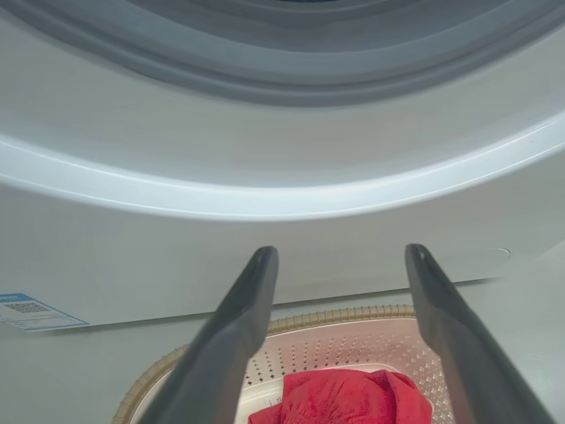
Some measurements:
Question: Guess how far the clothes is from the lens. Give it in inches.
Answer: 9.4 in

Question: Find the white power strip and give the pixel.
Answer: I can't see the white power strip here.

